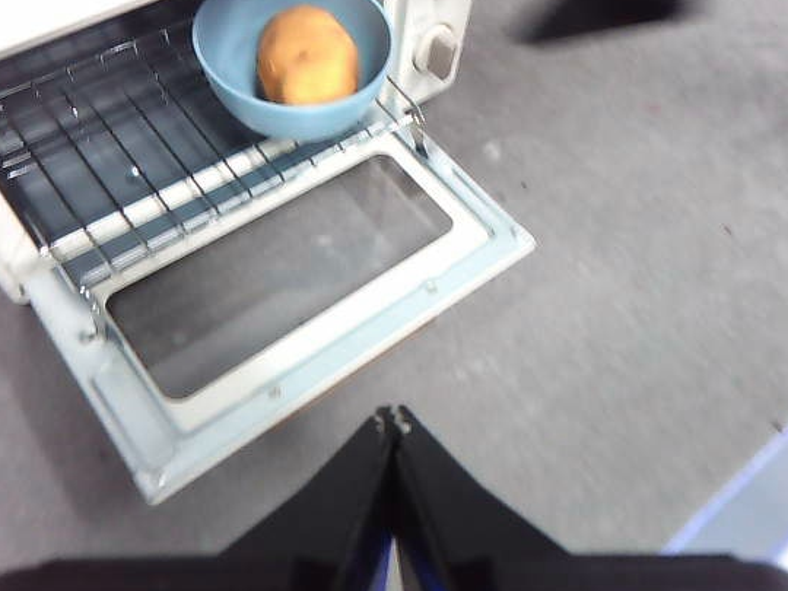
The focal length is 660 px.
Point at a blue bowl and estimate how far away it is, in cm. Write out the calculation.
Location: (232, 16)
Opposite edges: (197, 54), (391, 54)
Size in the image = 391 - 197 = 194 px
True size ≈ 12.0 cm
Distance from the camera = focal length × true size / size in the image = 660 × 12.0 / 194 = 40.8 cm
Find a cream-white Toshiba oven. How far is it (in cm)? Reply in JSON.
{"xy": [213, 270], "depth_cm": 47.7}
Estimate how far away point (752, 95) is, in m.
0.616
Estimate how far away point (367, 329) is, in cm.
41.5
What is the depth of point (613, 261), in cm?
50.9
